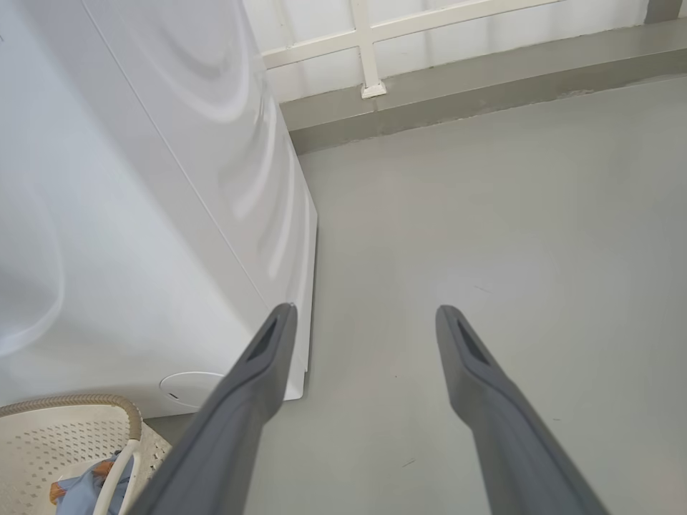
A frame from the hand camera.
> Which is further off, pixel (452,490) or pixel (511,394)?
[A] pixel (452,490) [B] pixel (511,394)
[A] pixel (452,490)
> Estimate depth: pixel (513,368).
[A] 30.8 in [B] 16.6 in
[B] 16.6 in
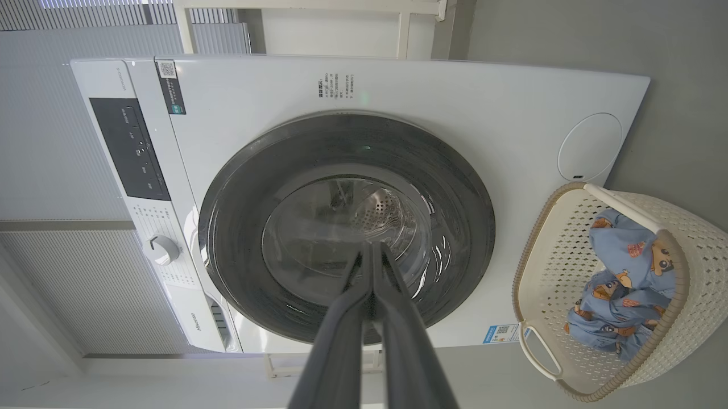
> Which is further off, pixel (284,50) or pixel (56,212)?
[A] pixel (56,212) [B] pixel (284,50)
[A] pixel (56,212)
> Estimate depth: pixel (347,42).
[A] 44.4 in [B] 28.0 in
[A] 44.4 in
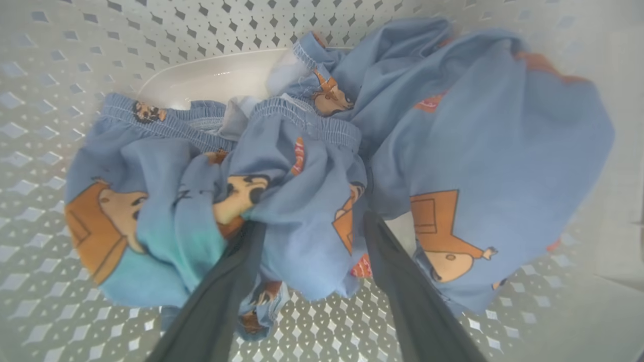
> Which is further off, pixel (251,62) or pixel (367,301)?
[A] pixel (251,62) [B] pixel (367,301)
[B] pixel (367,301)
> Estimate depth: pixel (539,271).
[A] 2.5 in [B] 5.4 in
[B] 5.4 in
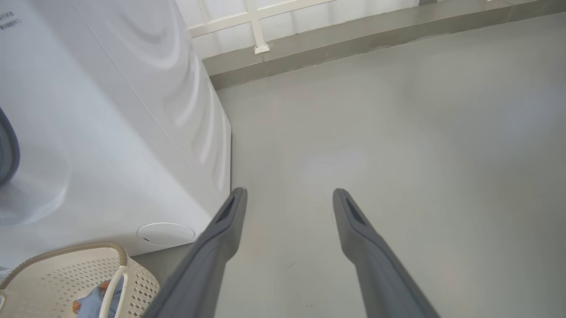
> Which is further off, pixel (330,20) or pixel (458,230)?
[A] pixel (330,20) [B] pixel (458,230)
[A] pixel (330,20)
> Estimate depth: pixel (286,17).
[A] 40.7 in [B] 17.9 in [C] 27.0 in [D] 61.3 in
[A] 40.7 in
